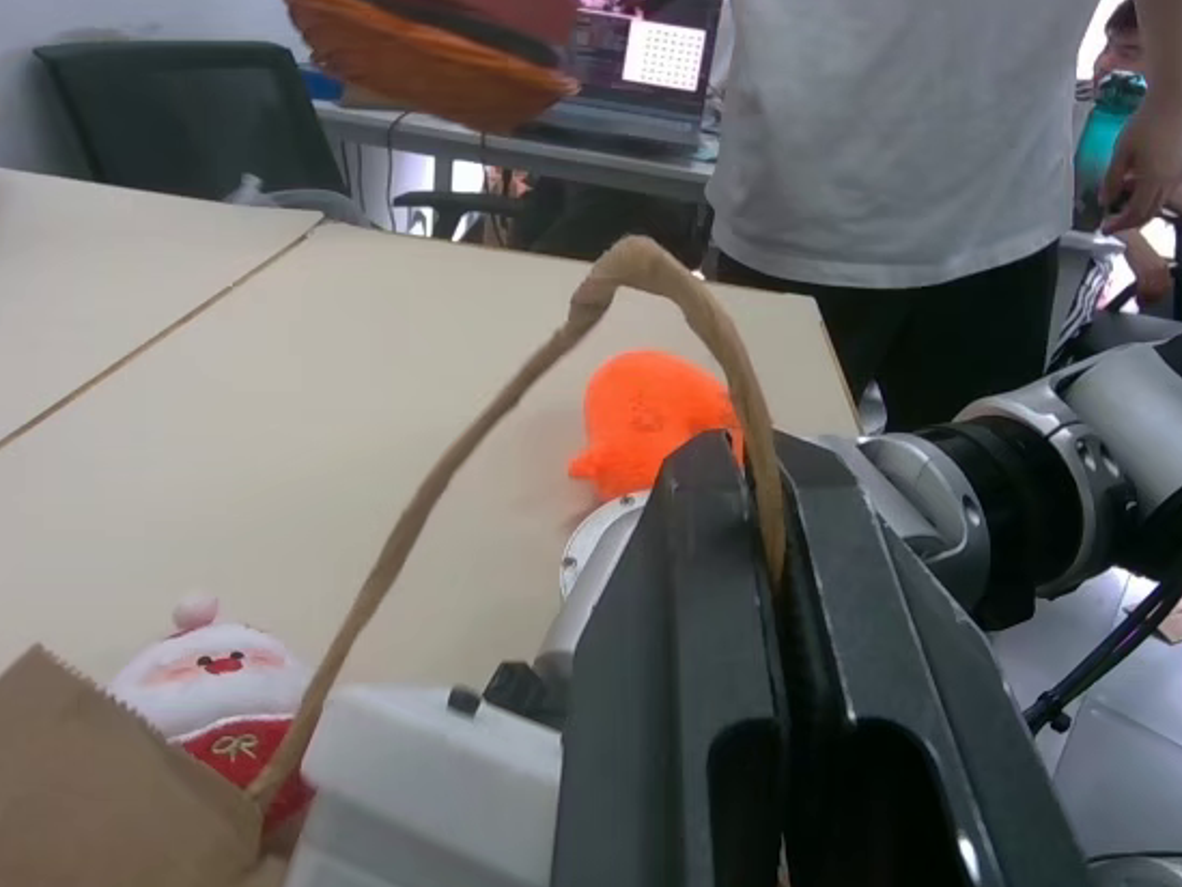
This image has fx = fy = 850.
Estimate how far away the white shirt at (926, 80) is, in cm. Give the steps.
Actual size ≈ 33.2 cm
Endpoints: (728, 80), (1073, 80)
Apparent size = 1073 − 728 = 345 px
Depth = focal length × actual size ÷ apparent size = 850 × 33.2 ÷ 345 = 81.8 cm
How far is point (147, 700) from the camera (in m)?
0.246
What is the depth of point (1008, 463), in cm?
26.7
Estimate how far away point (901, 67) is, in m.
0.792
